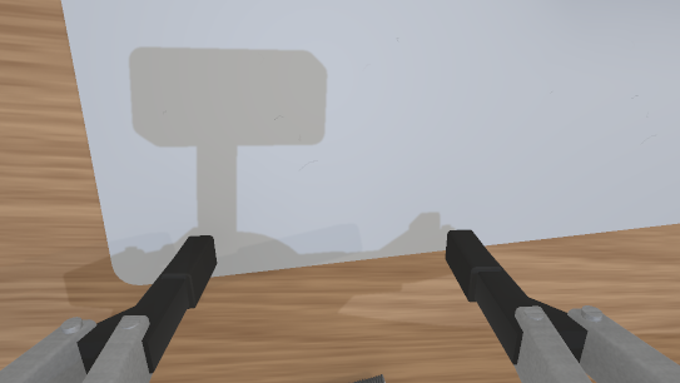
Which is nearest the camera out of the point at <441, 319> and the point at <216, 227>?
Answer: the point at <216, 227>
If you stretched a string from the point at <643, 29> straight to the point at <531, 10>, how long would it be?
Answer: 0.055 metres
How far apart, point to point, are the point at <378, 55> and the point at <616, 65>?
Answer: 0.110 metres
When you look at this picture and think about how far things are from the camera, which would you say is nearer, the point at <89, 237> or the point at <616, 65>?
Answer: the point at <89, 237>
